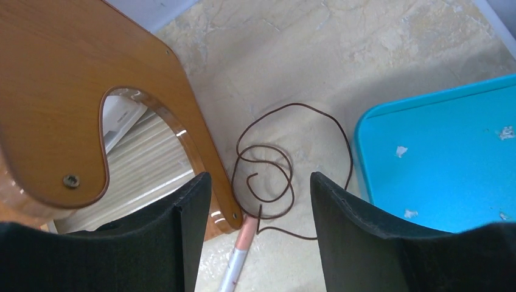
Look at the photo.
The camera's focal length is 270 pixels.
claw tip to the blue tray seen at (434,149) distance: 14.8 cm
